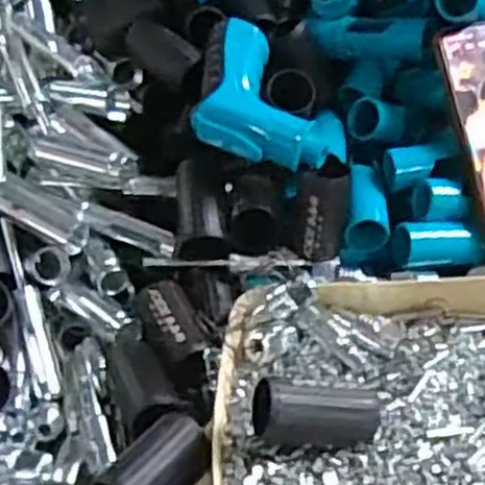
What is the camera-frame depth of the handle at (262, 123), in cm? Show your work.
Opposite edges: (190, 125), (342, 125)
True size across the view ≈ 10.2 cm
Apparent size = 342 - 190 = 152 px
Focal length ≈ 800 px
Depth = focal length * true size / apparent size = 800 * 10.2 / 152 = 53.7 cm
